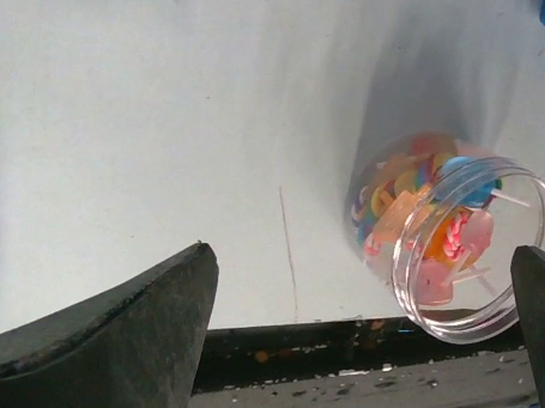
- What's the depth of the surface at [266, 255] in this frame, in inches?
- About 9.6 inches.
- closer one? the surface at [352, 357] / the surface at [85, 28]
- The surface at [85, 28].
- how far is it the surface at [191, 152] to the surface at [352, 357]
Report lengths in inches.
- About 6.1 inches.
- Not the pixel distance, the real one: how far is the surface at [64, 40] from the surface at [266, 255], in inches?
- About 4.7 inches.
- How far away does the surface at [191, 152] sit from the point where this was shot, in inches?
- About 8.4 inches.
